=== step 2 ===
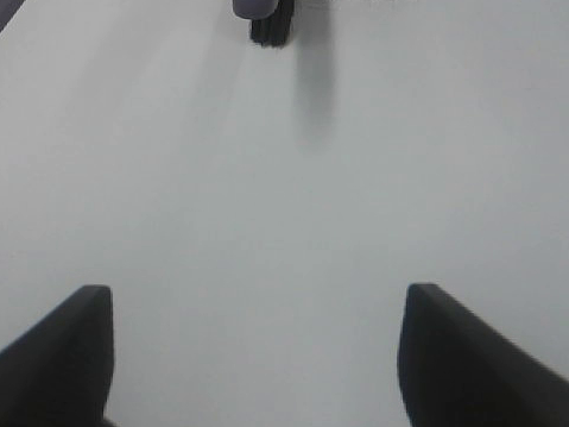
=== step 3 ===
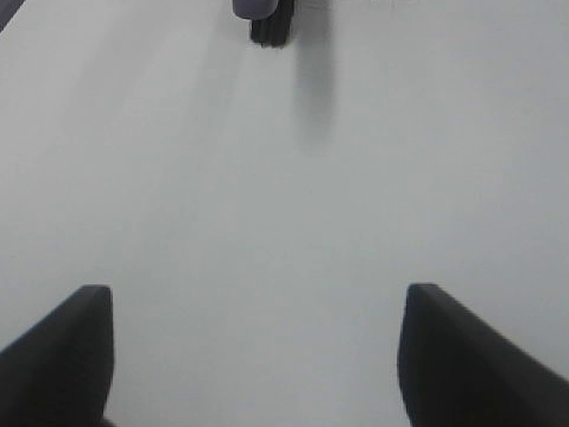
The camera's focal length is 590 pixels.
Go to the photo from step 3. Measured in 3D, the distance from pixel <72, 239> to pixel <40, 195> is 4.9 centimeters.
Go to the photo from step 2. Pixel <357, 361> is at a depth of 36.0 centimeters.
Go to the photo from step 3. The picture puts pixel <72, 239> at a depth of 40.6 centimeters.
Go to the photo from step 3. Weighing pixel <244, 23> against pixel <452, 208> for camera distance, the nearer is pixel <452, 208>.
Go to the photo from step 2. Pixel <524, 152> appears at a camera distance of 44.7 centimeters.
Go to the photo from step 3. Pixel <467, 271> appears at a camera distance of 39.2 centimeters.
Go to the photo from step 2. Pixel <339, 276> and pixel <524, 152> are 17.4 centimeters apart.
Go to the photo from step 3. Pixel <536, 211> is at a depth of 41.8 centimeters.
